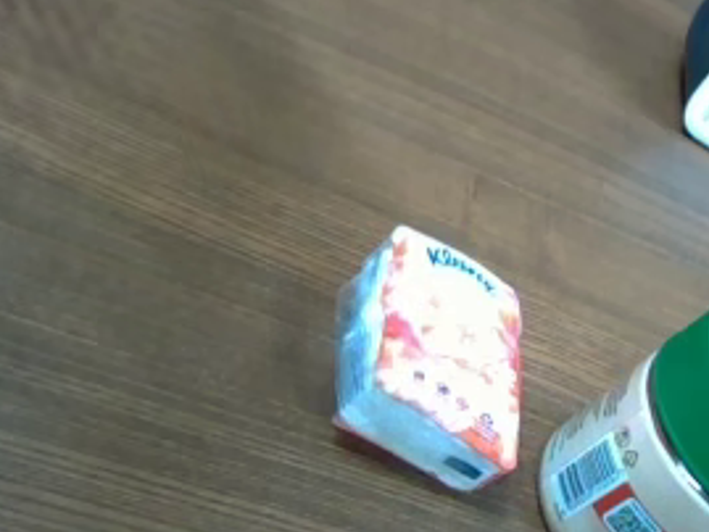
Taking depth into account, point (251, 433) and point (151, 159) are 10.8 centimetres apart.
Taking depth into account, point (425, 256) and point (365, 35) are 16.9 centimetres apart.
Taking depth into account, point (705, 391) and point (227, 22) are 24.8 centimetres apart.
